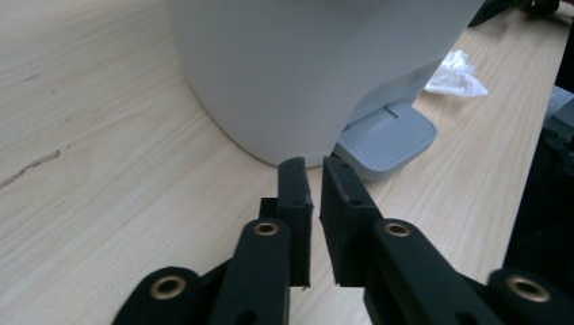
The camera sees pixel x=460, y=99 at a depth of 26.9 centimetres.
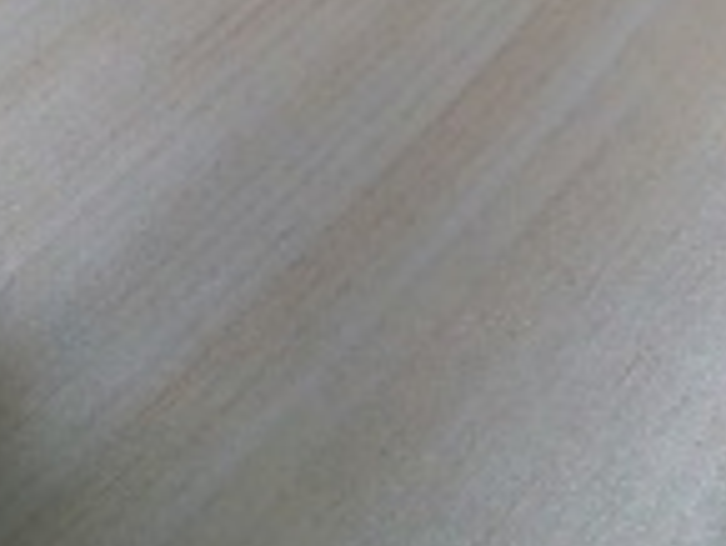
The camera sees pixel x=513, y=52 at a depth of 11.4 centimetres.
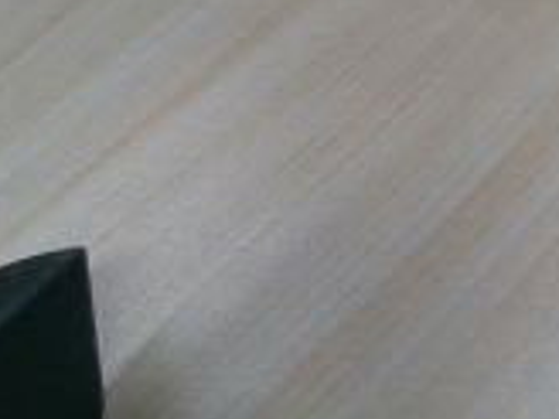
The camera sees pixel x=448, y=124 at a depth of 11.7 centimetres.
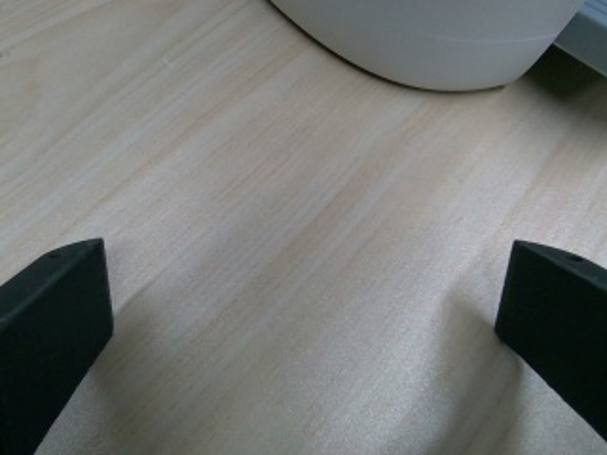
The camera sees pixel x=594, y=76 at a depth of 14.4 centimetres.
